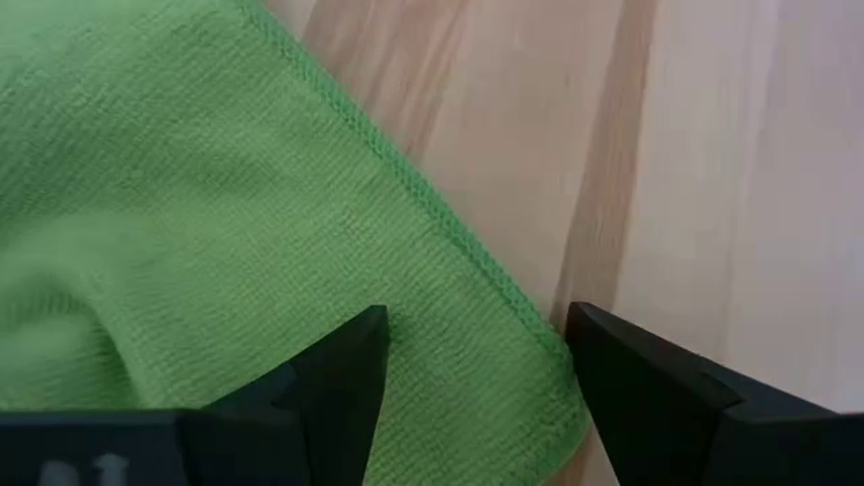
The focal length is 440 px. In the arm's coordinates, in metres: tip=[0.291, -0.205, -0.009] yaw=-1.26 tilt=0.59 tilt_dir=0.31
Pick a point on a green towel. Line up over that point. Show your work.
Green towel: at (220, 215)
Spot straight below the gripper: (476, 324)
Error right in the image ~ -0.065 m
Error up in the image ~ 0.027 m
Image right, in the arm's axes = (cos(yaw), sin(yaw)) = (cos(-1.26), sin(-1.26)) = (0.306, -0.952)
Image up, in the arm's axes = (-sin(yaw), cos(yaw)) = (0.952, 0.306)
Move = error right * image right + error up * image up = -0.065 * (0.306, -0.952) + 0.027 * (0.952, 0.306) = (0.006, 0.070) m
New position = tip + move = (0.291, -0.205) + (0.006, 0.070) = (0.297, -0.135) m
Distance to move = sqrt(0.006**2 + 0.070**2) = 0.070 m
Lined up before the move (within 0.02 m)? 0.070 >= 0.02, so no
